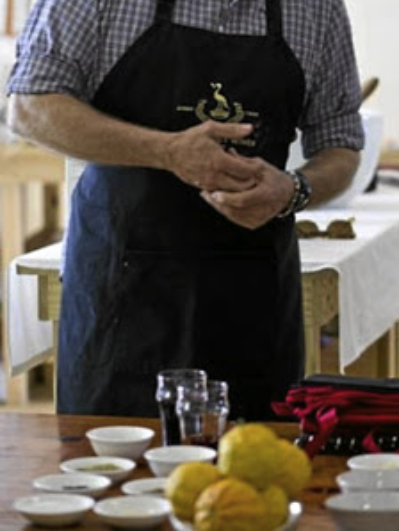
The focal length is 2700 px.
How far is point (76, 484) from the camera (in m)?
2.985
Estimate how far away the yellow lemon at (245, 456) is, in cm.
257.0
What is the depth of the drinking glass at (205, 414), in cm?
312.9
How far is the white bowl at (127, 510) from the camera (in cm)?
278.3
